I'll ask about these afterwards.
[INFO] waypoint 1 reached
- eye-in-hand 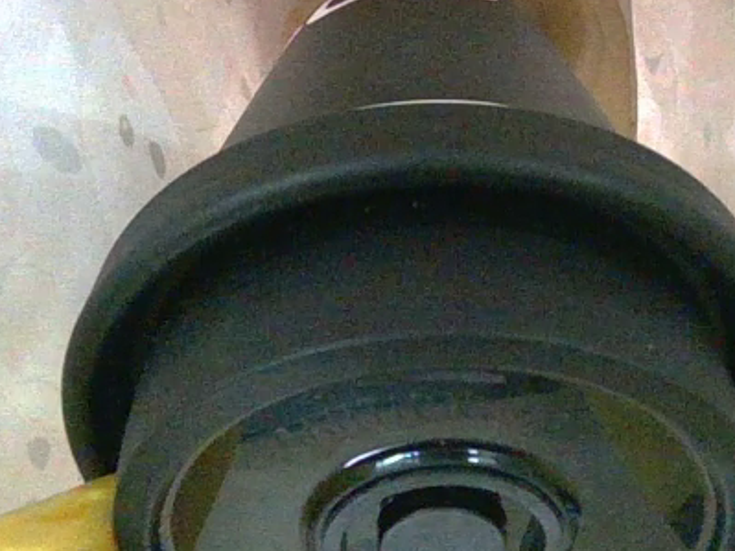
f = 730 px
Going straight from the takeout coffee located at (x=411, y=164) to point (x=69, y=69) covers 0.09 m.
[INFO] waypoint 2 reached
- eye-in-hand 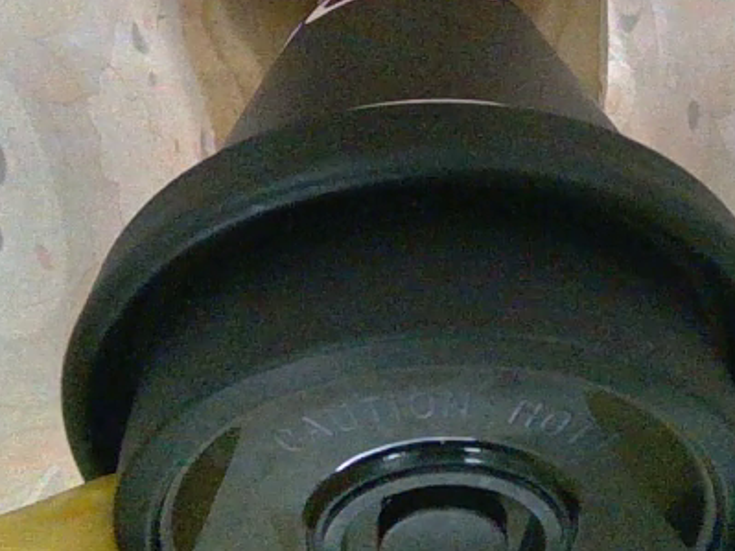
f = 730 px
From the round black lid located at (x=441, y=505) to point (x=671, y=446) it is 0.02 m.
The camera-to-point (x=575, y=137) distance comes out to 0.07 m.
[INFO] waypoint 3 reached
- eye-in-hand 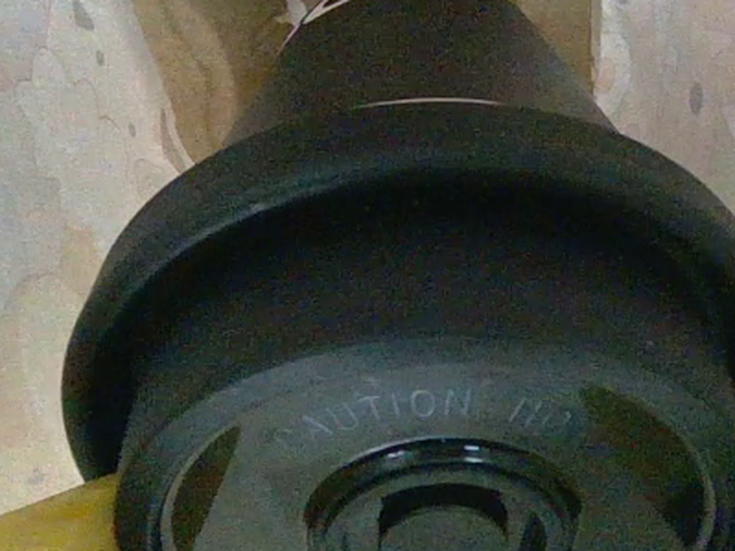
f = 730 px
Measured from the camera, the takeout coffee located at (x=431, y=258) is 0.06 m away.
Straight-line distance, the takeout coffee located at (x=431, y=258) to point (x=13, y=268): 0.08 m.
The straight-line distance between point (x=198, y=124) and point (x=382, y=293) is 0.14 m.
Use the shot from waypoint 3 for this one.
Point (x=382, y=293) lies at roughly 0.06 m from the camera.
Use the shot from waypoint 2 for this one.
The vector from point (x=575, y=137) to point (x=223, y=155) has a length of 0.04 m.
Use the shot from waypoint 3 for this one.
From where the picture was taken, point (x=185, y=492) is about 0.07 m away.
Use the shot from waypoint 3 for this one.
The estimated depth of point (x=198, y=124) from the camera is 0.19 m.
